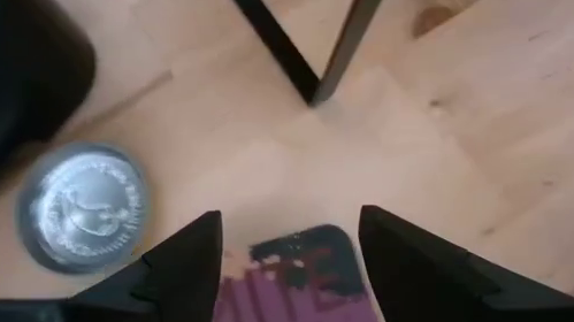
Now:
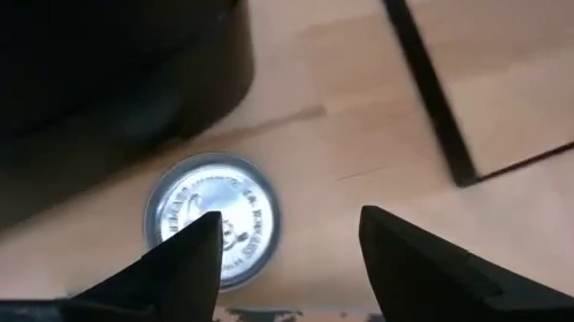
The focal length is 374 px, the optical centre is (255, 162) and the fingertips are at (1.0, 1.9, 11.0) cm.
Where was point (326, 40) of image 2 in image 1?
[158, 8]
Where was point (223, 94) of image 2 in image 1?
[66, 87]
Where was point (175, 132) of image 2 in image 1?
[22, 136]
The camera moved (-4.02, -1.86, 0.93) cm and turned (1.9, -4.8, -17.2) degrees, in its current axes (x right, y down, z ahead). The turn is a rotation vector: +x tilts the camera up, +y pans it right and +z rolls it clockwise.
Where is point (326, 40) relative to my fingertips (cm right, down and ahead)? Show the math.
In image 1: (158, 8)
Lens distortion: small
Corrected for the turn = (158, 8) rotated by (-1.9, 4.8, 17.2) degrees = (238, 7)
Disparity in x = 238 - 326 = -88 px
Pixels from centre = 238 - 255 = -17 px
Depth = (focal length × move right - pixels from centre × move ahead) / disparity = (374 × (-4.02) - (-17) × 0.93) / (-88) = (-1503.48 - (-15.81)) / (-88) = -1487.67 / (-88) = 16.9 cm
Right of the camera = (x - centre x) × depth / focal length = (326 - 255) × 16.9 / 374 = 3.2 cm
Down from the camera = (y - centre y) × depth / focal length = (40 - 162) × 16.9 / 374 = -5.5 cm
Offset = (right, down, depth) - fingertips = (3.2, -5.5, 16.9) - (1.0, 1.9, 11.0) = (2.2, -7.4, 5.9) cm
Is that point where the fingertips would close? no
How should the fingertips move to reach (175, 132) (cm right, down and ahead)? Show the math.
In image 1: (22, 136)
Lens distortion: small
Corrected for the turn = (22, 136) rotated by (-1.9, 4.8, 17.2) degrees = (79, 89)
Disparity in x = 79 - 175 = -96 px
Pixels from centre = 79 - 255 = -176 px
Depth = (focal length × move right - pixels from centre × move ahead) / disparity = (374 × (-4.02) - (-176) × 0.93) / (-96) = (-1503.48 - (-163.68)) / (-96) = -1339.8 / (-96) = 14.0 cm
Right of the camera = (x - centre x) × depth / focal length = (175 - 255) × 14.0 / 374 = -3.0 cm
Down from the camera = (y - centre y) × depth / focal length = (132 - 162) × 14.0 / 374 = -1.1 cm
Offset = (right, down, depth) - fingertips = (-3.0, -1.1, 14.0) - (1.0, 1.9, 11.0) = (-4.0, -3.0, 3.0) cm
Is that point where the fingertips would close? no
